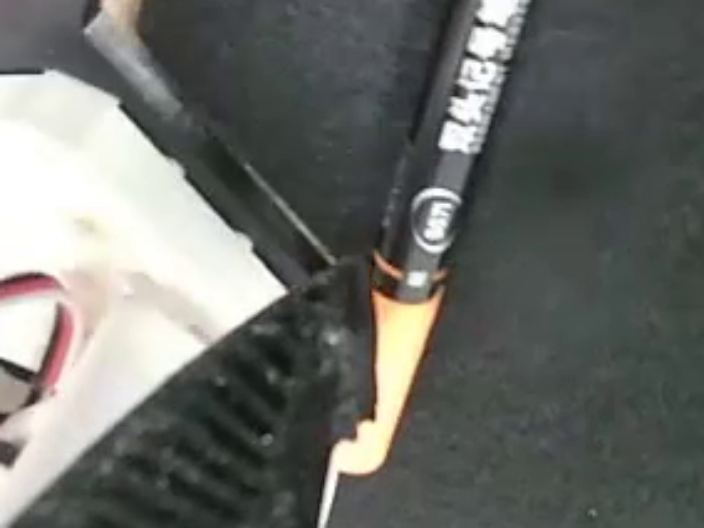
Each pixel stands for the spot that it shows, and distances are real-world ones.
Input: Measure how far point (430,117) and point (509,370) are from each other.
Output: 5.5 cm.
Input: What's farther from the viewpoint: point (449,266) or point (38,514)?
Output: Point (449,266).
Input: Say which is nearer to the lens: point (430,117) or point (509,370).
Output: Point (430,117).
Input: What distance separates point (449,266) from point (516,254)?
Output: 1.1 cm.
Input: Give me the depth of point (65,197).
Output: 16.5 cm.
Input: Give the depth of point (516,254) relative to the camera.
Output: 17.4 cm.
Input: Length of the straight line joining point (308,130) and point (65,197)?
Output: 3.6 cm.
